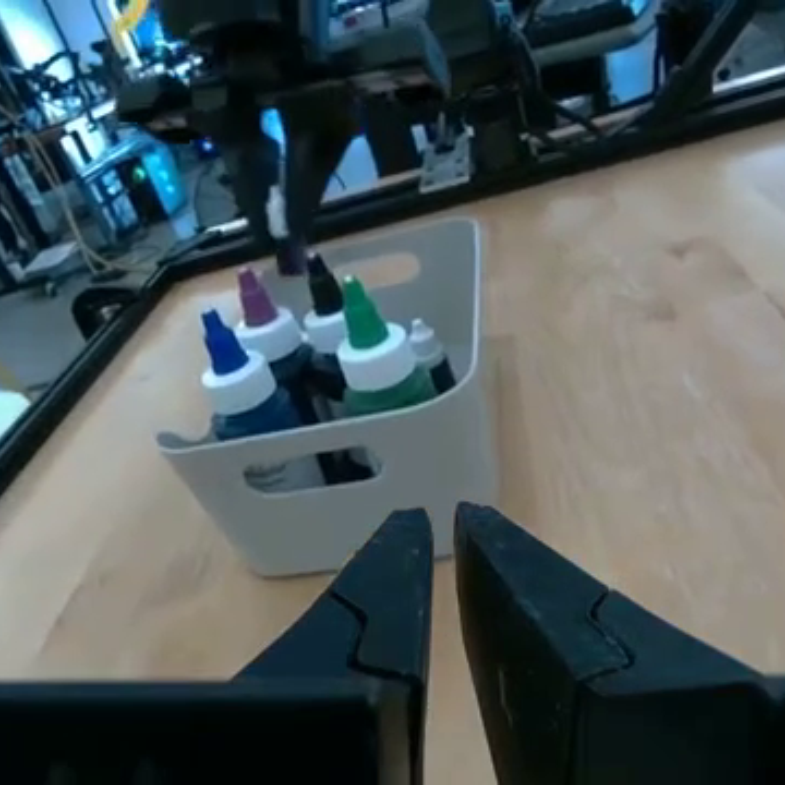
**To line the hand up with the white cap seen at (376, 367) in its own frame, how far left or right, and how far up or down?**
0.8 centimeters left; 2.2 centimeters down.

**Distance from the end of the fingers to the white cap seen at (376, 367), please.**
Approx. 15.3 centimeters.

